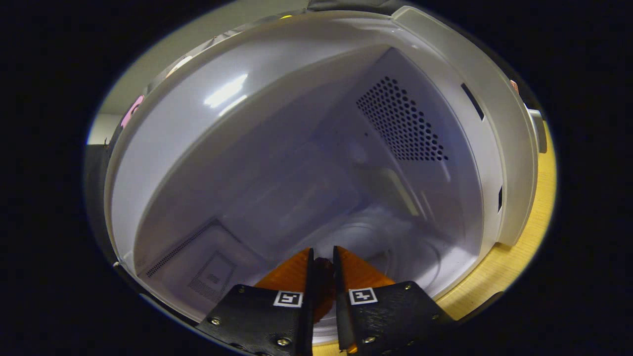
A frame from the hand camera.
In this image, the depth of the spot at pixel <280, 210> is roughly 24.4 cm.
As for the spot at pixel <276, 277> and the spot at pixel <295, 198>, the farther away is the spot at pixel <295, 198>.
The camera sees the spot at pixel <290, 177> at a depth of 23.9 cm.
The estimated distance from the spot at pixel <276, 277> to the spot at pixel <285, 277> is 0.6 cm.
